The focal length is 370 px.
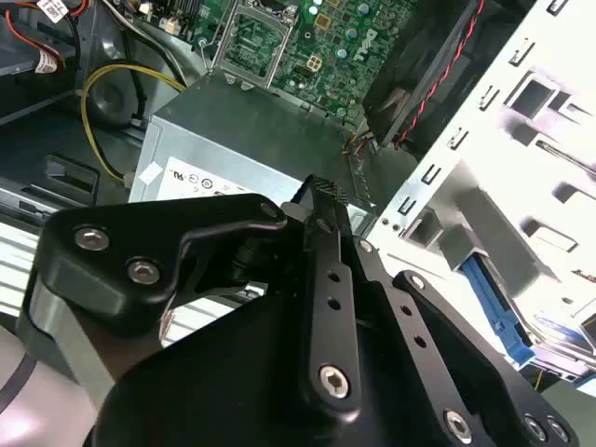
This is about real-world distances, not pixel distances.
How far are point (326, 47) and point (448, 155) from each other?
0.168 metres

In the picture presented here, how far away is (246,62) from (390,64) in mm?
125

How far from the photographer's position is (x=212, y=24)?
297mm

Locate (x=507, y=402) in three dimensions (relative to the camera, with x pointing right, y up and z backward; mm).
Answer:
(47, -40, -82)

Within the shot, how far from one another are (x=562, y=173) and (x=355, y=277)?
0.362 meters

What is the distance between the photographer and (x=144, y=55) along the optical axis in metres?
0.319

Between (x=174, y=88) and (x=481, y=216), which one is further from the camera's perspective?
(x=481, y=216)

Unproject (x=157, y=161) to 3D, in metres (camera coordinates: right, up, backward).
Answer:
(-0.080, 0.035, -0.213)

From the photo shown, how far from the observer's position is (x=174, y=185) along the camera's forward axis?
220mm

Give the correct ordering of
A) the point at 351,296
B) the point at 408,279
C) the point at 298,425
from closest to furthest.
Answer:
the point at 298,425 → the point at 351,296 → the point at 408,279

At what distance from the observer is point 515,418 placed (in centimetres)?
7.8

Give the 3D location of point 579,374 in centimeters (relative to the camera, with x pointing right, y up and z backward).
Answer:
(23.4, -12.7, -30.2)

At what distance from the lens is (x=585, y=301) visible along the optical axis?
465mm

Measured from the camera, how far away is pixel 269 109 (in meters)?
0.295

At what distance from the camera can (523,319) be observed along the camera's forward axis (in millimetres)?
305

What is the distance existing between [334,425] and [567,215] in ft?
1.436

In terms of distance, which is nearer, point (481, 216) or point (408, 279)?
point (408, 279)

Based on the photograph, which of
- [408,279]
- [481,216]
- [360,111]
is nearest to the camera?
[408,279]

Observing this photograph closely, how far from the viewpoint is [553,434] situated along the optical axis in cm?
7.7

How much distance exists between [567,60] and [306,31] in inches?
8.96

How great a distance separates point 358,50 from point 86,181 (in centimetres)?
22.9

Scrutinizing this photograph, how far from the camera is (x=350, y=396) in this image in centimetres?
6.2

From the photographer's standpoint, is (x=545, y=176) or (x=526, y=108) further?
(x=545, y=176)
